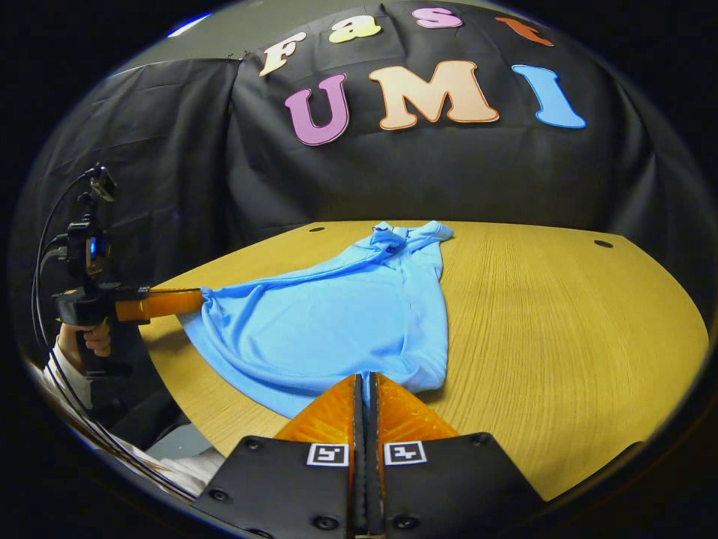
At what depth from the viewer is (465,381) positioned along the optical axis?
0.152 metres

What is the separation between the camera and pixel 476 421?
0.114 meters

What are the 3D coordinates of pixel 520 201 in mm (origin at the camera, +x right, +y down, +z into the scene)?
(458, -224, 540)

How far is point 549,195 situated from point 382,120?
22.08 inches

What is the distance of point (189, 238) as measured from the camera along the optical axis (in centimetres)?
76.2

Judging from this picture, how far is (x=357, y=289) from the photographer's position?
1.055 ft

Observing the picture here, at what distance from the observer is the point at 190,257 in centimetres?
77.3

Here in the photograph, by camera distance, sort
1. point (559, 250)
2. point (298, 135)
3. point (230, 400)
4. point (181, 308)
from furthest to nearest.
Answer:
point (298, 135) > point (559, 250) > point (181, 308) > point (230, 400)

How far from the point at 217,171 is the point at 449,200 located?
95.6 cm

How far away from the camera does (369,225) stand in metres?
0.731

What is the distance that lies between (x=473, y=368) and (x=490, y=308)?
0.331 feet

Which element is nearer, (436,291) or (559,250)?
(436,291)

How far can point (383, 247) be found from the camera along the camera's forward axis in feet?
1.220

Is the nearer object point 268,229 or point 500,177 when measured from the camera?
point 500,177

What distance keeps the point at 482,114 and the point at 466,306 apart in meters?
0.634

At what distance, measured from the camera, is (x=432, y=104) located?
0.517 metres

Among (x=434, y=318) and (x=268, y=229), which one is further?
(x=268, y=229)

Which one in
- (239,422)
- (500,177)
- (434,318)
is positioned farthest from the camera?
(500,177)

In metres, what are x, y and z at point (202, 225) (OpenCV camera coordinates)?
(-0.644, -0.208, 0.811)

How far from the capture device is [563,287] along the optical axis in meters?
0.239

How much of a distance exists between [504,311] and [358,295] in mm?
181

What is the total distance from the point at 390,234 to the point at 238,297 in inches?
10.45

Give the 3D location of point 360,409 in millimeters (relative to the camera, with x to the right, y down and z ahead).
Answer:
(0, 75, 95)
